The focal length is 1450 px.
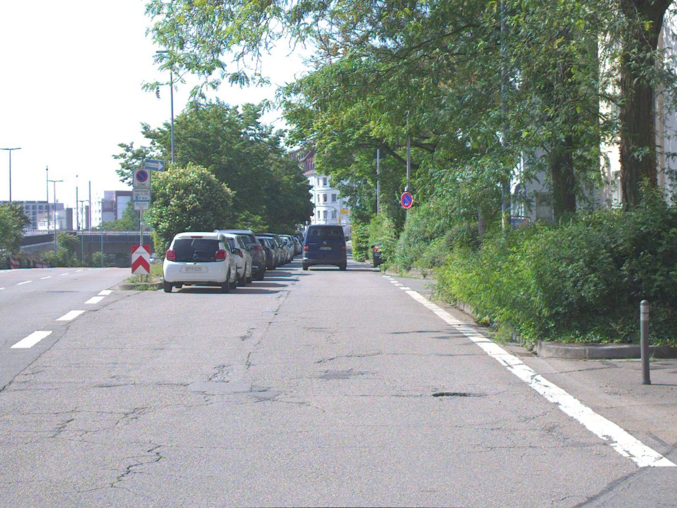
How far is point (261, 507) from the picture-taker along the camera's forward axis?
7.79 metres

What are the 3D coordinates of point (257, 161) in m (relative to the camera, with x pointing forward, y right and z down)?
(71.49, -3.98, -4.52)

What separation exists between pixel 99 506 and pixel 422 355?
9.71 meters

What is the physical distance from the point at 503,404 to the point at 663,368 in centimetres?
388

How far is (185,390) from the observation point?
44.4ft

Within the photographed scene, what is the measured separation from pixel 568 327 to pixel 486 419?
258 inches

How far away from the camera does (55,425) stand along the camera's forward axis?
11037 millimetres

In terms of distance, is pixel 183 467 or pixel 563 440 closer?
pixel 183 467

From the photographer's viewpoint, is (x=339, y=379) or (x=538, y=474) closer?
(x=538, y=474)

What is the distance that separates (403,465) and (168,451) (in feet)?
5.30

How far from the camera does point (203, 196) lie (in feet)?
176

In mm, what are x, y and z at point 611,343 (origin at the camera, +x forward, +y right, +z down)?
(17227, 3243, 1051)

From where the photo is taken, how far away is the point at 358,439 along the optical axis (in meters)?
10.3

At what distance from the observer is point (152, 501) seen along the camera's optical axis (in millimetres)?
7952

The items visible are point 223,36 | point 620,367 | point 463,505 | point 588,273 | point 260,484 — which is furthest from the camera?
point 223,36

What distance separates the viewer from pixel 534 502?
8.01 m

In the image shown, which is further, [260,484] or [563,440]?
[563,440]

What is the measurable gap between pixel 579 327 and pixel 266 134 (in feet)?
193

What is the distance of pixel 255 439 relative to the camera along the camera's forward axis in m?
10.3

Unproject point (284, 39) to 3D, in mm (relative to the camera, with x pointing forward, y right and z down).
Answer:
(23505, -883, -3450)

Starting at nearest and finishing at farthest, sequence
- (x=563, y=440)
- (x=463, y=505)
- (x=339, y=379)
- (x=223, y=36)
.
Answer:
(x=463, y=505) → (x=563, y=440) → (x=339, y=379) → (x=223, y=36)

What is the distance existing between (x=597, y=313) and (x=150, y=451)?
9.18 meters

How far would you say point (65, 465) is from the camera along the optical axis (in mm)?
9131
